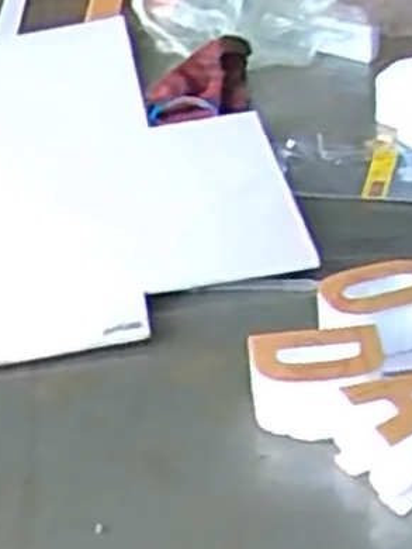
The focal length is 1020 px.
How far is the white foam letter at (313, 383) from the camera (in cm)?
65.5
